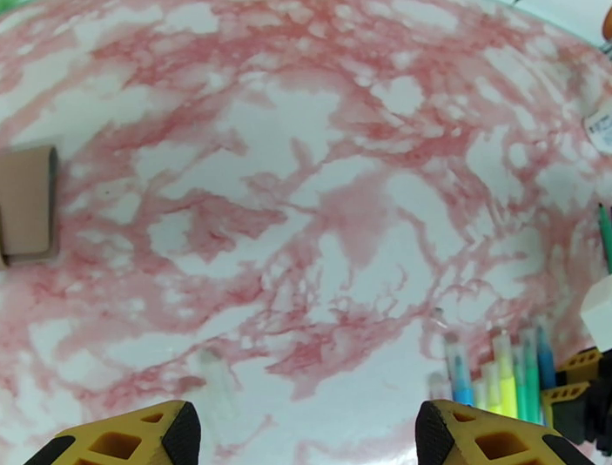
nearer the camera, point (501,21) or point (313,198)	Point (313,198).
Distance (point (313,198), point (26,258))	20.3cm.
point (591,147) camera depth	36.0cm.
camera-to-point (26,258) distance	18.7cm.
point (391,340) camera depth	24.2cm.
